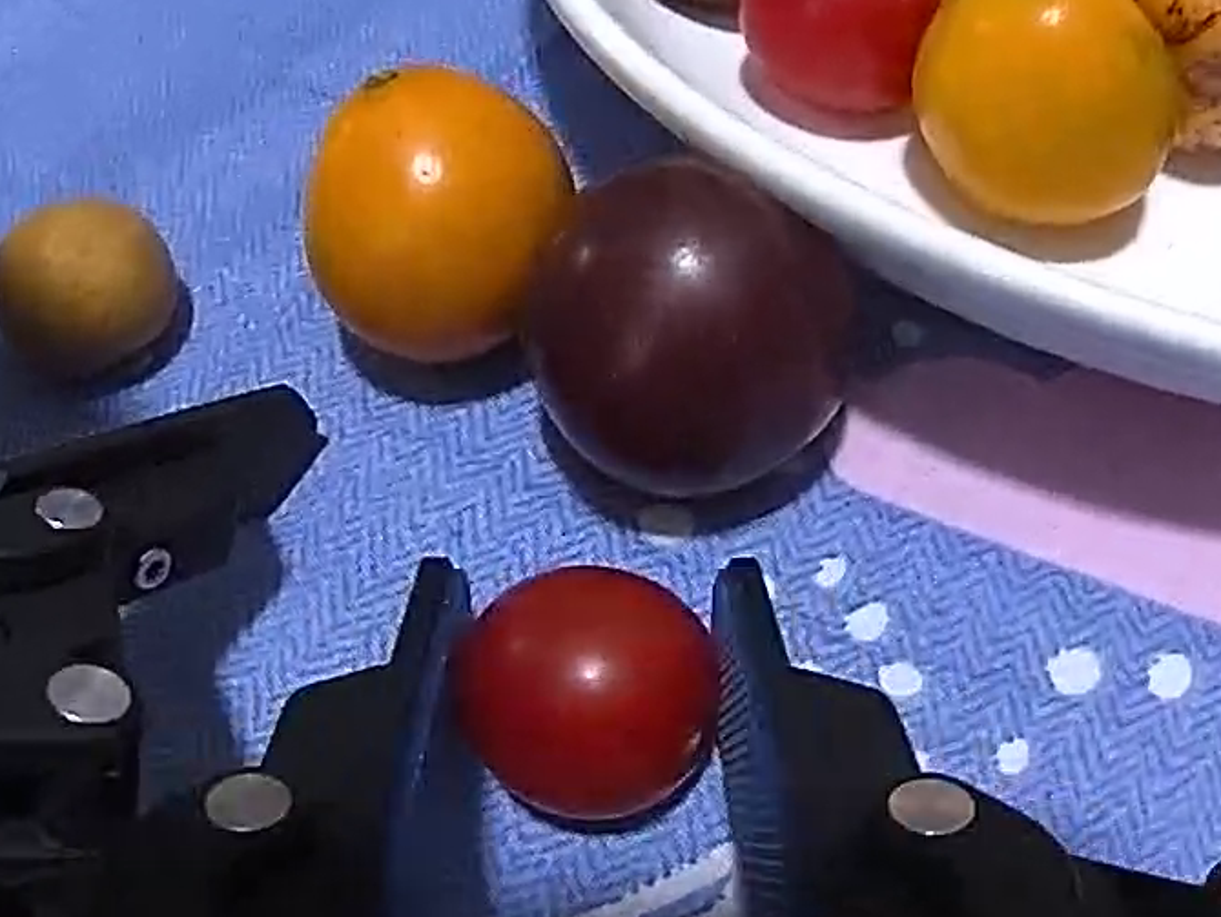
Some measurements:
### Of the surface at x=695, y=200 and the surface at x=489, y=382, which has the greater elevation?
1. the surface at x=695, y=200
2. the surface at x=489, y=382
1. the surface at x=695, y=200

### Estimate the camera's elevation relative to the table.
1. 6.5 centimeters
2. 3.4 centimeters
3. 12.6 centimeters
3. 12.6 centimeters

